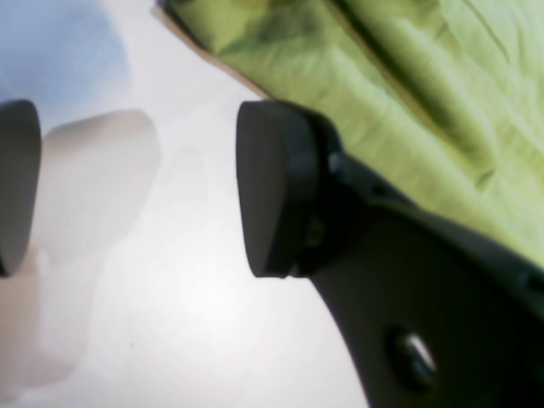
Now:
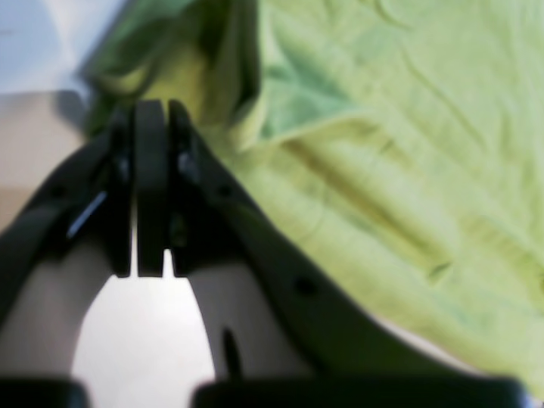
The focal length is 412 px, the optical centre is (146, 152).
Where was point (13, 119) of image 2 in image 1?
out of view
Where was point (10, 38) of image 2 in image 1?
out of view
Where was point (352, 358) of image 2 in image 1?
on the gripper
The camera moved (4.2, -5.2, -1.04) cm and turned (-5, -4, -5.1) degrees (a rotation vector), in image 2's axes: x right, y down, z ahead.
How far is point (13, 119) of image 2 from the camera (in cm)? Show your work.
In image 1: out of view, so can't triangulate
Estimated depth ≈ 13.2 cm
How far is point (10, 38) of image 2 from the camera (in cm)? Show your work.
In image 1: out of view, so can't triangulate
Estimated depth ≈ 12.8 cm
